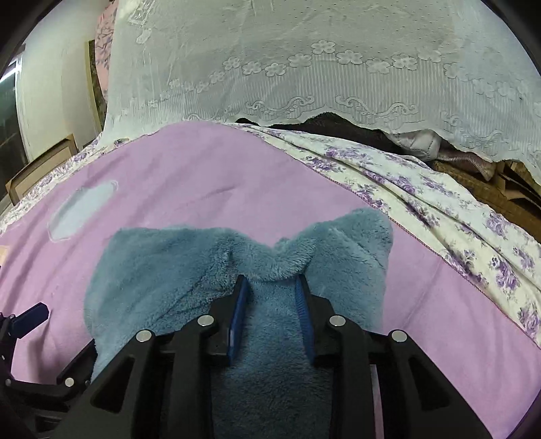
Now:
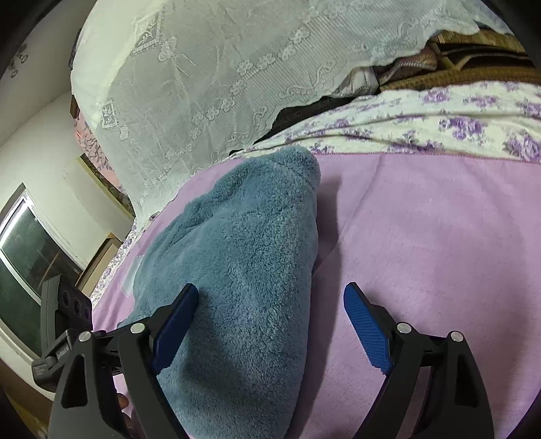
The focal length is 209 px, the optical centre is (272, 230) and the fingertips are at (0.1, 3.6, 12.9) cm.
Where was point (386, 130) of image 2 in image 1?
[451, 232]
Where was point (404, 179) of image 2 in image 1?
[452, 304]
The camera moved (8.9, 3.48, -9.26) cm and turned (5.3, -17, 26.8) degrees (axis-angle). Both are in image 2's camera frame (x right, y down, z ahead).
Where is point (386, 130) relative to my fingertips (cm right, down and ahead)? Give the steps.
In image 1: (451, 232)
Lens distortion: too large to triangulate
Estimated depth ≈ 20.6 cm
Right of the camera ≈ 14.0 cm
Down from the camera ≈ -12.2 cm
From the fingertips = (right, down, depth) - fingertips = (14.0, -12.2, 20.6) - (0.1, 3.6, 12.9) = (13.9, -15.8, 7.7) cm
Between the fingers? no
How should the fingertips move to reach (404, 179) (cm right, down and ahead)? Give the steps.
In image 1: (452, 304)
Lens distortion: too large to triangulate
Estimated depth ≈ 16.0 cm
Right of the camera ≈ 12.1 cm
Down from the camera ≈ -4.7 cm
From the fingertips = (right, down, depth) - fingertips = (12.1, -4.7, 16.0) - (0.1, 3.6, 12.9) = (12.0, -8.3, 3.1) cm
Between the fingers? no
